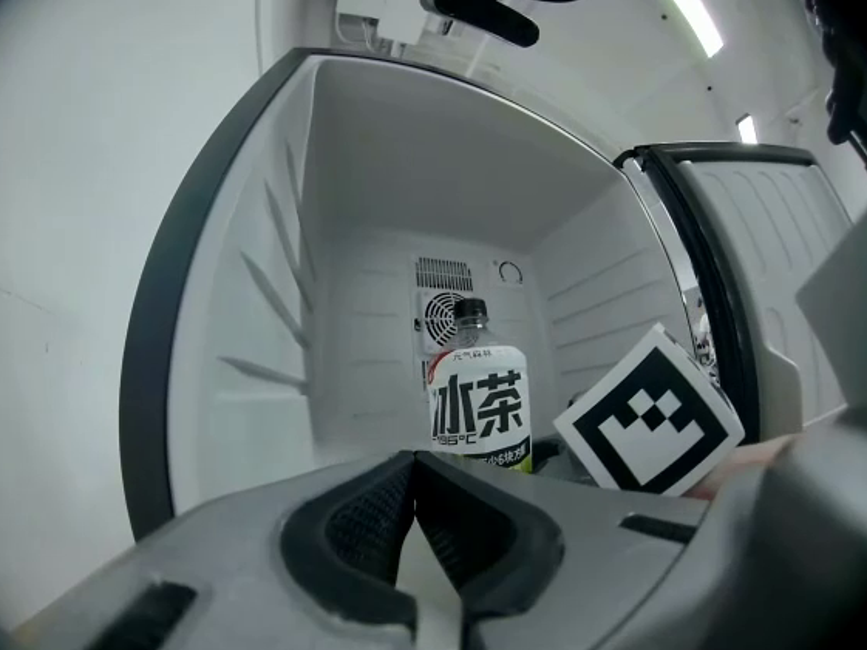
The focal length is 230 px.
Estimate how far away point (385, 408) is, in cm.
27.3
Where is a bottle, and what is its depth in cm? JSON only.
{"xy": [478, 379], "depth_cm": 15.8}
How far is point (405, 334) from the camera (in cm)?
29.4
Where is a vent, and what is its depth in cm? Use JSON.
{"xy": [444, 275], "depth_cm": 32.1}
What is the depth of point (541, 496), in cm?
6.1
